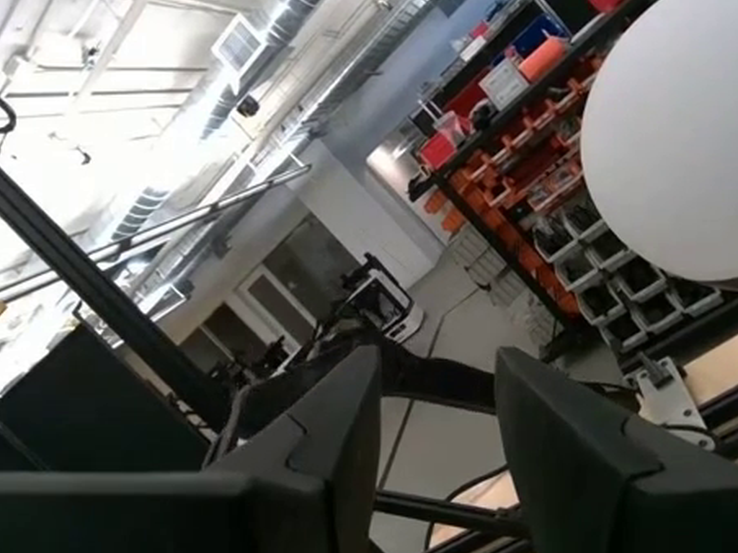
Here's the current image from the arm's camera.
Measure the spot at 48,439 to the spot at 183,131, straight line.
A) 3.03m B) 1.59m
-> A) 3.03m
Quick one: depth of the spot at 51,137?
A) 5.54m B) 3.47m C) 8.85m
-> B) 3.47m
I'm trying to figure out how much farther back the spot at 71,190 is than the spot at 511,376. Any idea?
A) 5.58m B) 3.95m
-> B) 3.95m
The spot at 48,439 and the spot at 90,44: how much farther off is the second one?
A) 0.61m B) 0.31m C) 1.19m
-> C) 1.19m
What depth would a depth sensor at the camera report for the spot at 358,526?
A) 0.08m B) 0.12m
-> A) 0.08m
